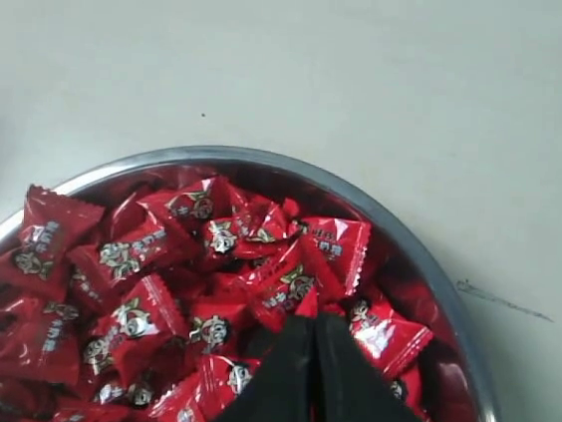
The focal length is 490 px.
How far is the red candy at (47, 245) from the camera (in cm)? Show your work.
Real size ≈ 4.2 cm
Opposite edges: (29, 290), (67, 198)
Size in the image = sqrt((67 - 29)^2 + (290 - 198)^2) = 100 px
Depth = focal length * real size / size in the image = 490 * 4.2 / 100 = 20.6 cm
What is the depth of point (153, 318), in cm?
19.5
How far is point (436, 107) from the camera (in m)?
0.259
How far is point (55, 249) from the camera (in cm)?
20.7
